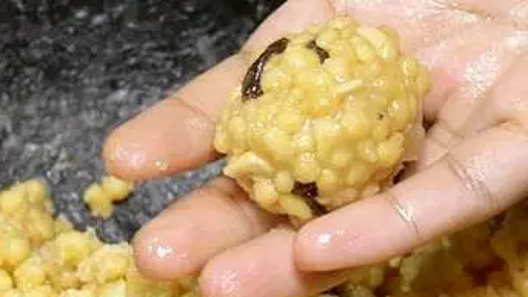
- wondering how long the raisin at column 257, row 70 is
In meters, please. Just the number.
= 0.014
